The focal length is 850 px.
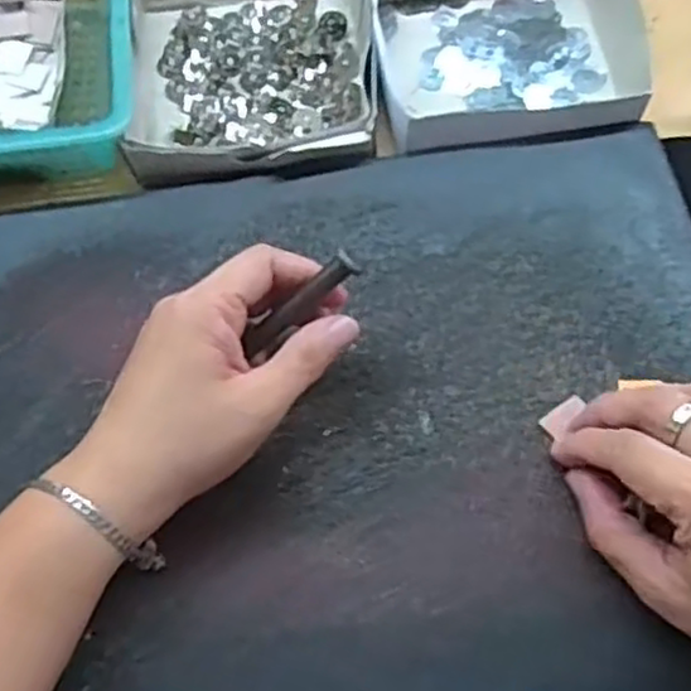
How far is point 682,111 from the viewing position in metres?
0.476

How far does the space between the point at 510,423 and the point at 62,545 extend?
196mm

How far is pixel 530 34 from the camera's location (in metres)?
0.497

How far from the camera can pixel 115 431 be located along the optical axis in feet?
1.103

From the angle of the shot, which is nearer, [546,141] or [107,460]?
[107,460]

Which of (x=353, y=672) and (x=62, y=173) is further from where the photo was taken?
(x=62, y=173)

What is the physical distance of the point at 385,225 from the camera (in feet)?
1.402

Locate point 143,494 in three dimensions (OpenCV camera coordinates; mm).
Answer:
(-77, 57, 325)

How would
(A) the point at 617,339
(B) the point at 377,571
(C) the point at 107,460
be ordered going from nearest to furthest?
1. (C) the point at 107,460
2. (B) the point at 377,571
3. (A) the point at 617,339

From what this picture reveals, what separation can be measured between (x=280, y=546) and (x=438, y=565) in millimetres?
67

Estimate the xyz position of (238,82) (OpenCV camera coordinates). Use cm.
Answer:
(-6.2, -15.3, 48.4)

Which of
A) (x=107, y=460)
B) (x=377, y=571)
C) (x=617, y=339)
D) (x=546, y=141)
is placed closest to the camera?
(x=107, y=460)

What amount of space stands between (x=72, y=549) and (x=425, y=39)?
1.134 feet

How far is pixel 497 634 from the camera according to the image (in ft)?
1.166

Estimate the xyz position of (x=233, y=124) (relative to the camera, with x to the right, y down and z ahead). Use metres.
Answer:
(-0.063, -0.125, 0.470)

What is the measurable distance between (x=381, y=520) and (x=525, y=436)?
2.93 inches

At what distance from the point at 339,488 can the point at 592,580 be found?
11.1 centimetres

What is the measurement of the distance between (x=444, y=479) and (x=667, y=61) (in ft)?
0.948

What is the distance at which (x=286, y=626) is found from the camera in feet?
1.177

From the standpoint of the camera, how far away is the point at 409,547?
0.367m

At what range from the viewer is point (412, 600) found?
35.9 cm

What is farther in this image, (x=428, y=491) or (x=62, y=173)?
(x=62, y=173)

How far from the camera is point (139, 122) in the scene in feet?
1.527
